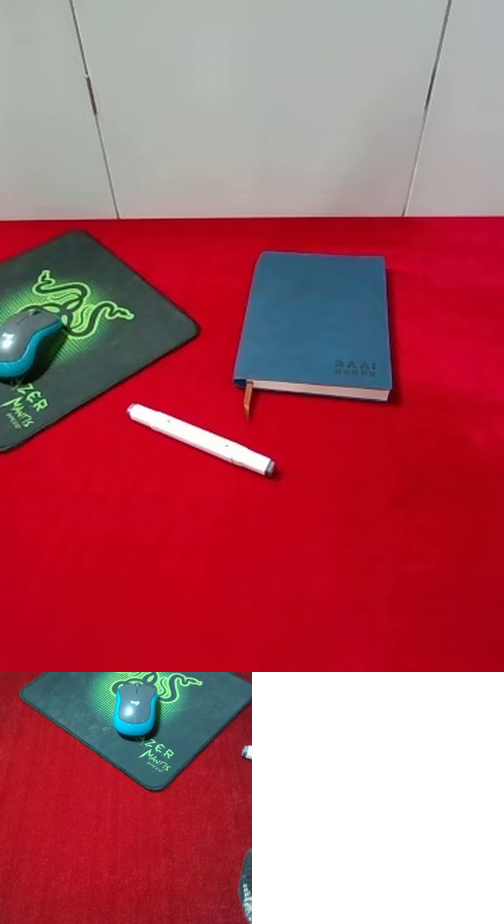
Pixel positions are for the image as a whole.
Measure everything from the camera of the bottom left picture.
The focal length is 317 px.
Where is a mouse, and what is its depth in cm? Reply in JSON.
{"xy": [134, 707], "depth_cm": 41.8}
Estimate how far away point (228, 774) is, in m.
0.406
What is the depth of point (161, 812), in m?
0.382
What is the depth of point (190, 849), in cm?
35.9
